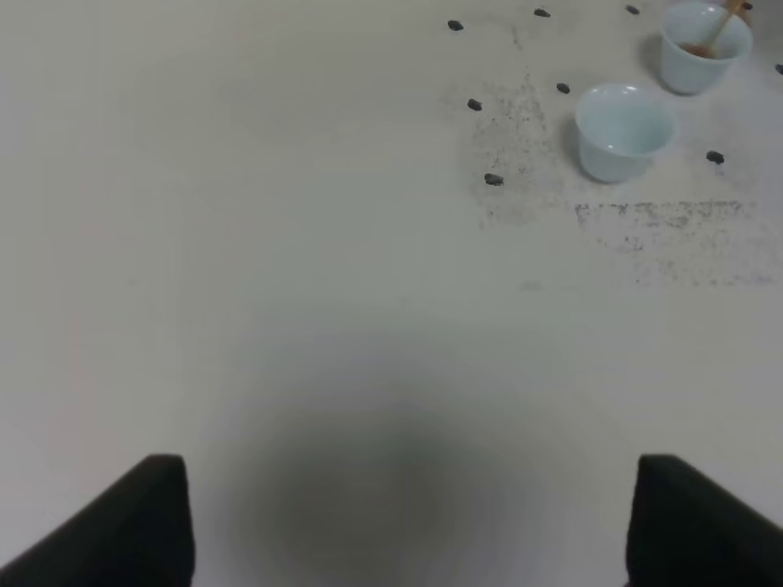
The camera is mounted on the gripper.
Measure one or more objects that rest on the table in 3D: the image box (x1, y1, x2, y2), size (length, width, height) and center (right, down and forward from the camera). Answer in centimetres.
1. white cup: [576, 83, 675, 183]; [5.1, 4.8, 3.8]; [12.7, -8.6, 42.2] cm

